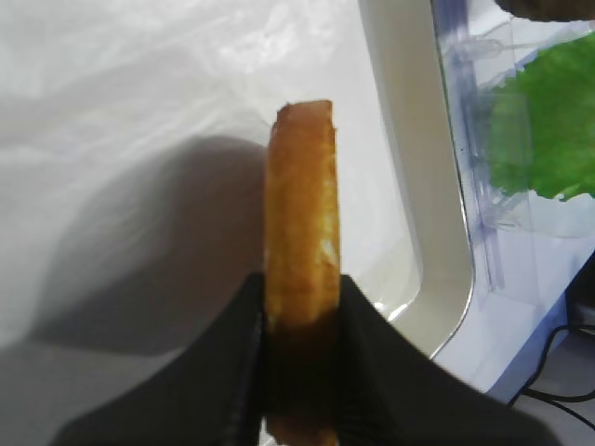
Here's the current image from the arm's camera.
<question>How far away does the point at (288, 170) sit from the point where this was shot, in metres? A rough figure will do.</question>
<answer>0.10 m</answer>
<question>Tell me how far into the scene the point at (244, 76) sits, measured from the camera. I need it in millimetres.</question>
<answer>159 mm</answer>
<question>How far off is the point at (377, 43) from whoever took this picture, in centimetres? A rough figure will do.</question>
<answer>19 cm</answer>
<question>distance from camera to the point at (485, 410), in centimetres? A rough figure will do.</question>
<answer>6 cm</answer>
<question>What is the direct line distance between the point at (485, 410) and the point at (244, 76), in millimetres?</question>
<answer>129 mm</answer>
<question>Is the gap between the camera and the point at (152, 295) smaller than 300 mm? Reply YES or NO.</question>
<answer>YES</answer>
